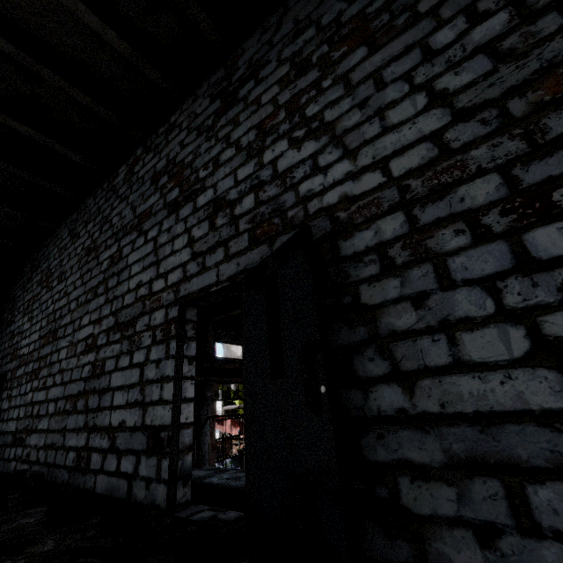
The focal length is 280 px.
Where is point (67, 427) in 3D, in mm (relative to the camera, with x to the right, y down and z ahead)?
(-3528, 2398, 4637)

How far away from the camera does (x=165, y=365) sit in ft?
11.4

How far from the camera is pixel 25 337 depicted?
751 cm

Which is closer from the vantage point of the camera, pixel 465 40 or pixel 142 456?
pixel 465 40

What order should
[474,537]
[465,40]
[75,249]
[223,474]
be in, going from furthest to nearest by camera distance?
1. [75,249]
2. [223,474]
3. [465,40]
4. [474,537]

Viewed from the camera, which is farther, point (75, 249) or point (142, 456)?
point (75, 249)

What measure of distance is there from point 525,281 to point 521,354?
42 centimetres

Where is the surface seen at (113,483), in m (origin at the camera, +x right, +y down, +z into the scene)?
(-2.08, 2.50, 3.48)

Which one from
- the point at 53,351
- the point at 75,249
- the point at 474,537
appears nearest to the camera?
the point at 474,537

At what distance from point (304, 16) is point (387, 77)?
2051 mm

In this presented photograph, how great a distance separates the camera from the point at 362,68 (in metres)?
2.85

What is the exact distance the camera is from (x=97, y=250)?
19.8 feet

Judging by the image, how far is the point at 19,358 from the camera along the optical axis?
733cm

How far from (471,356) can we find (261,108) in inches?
146

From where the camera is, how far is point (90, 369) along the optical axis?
15.4 ft

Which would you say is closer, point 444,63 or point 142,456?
point 444,63

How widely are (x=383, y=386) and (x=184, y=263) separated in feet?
9.71

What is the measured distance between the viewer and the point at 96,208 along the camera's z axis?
687 cm

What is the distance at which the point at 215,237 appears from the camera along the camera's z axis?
11.7ft

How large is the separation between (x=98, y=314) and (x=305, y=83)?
4.96m

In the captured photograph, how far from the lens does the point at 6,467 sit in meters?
5.79

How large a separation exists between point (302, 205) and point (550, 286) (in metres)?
1.98

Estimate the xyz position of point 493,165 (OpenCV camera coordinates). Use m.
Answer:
(1.43, -0.78, 1.90)
